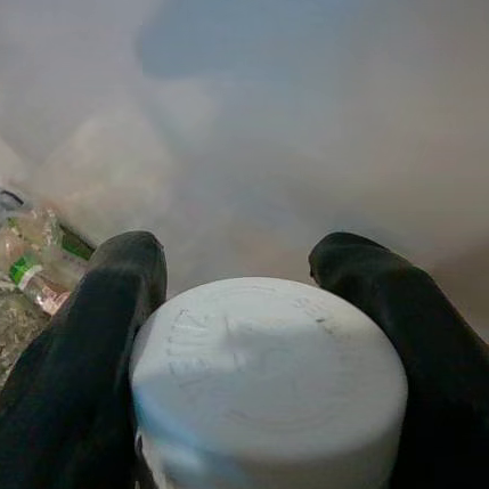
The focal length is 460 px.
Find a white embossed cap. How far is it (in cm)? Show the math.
Pixel: (269, 388)
Endpoints: (132, 388), (406, 388)
Size in the image = 406 - 132 = 274 px
Real size ~ 3.6 cm
Distance = focal length * real size / size in the image = 460 * 3.6 / 274 = 6.0 cm
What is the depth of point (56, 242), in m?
0.31
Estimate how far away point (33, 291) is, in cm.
29.8
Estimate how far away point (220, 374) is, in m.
0.06
